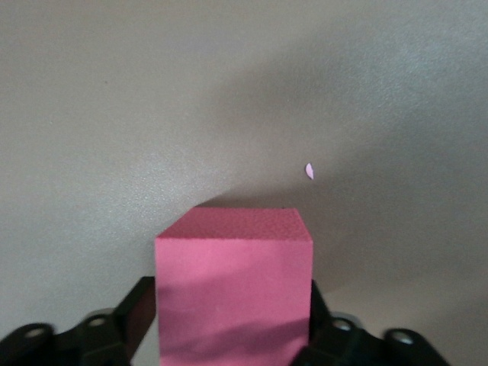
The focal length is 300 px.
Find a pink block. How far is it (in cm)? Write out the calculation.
Location: (234, 266)
Opposite edges: (156, 286), (310, 286)
Size in pixels = 310 − 156 = 154 px
True size ≈ 5.9 cm
Distance = focal length × true size / size in pixels = 300 × 5.9 / 154 = 11.5 cm
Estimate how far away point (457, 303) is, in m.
0.172
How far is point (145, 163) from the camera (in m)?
0.169
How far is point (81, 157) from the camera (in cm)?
17.0
